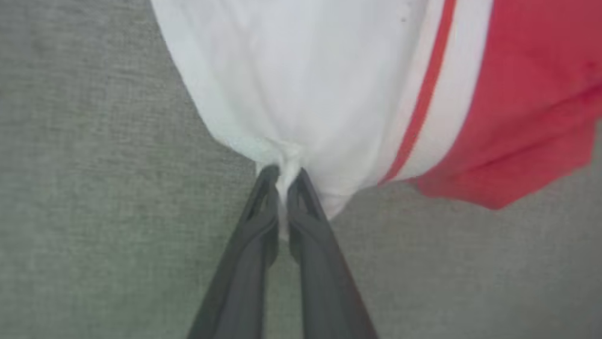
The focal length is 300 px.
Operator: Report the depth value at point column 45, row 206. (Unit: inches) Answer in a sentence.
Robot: I'd estimate 3.6 in.
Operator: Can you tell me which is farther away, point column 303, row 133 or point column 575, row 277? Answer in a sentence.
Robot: The more distant is point column 575, row 277.
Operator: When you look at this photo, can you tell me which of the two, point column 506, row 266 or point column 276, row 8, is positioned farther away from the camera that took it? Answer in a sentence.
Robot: Point column 506, row 266 lies farther out.
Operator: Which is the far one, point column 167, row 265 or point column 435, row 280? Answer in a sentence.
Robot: Point column 435, row 280 is further.
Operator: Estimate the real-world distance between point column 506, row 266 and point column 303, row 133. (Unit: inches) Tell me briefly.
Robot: Roughly 4.3 in.
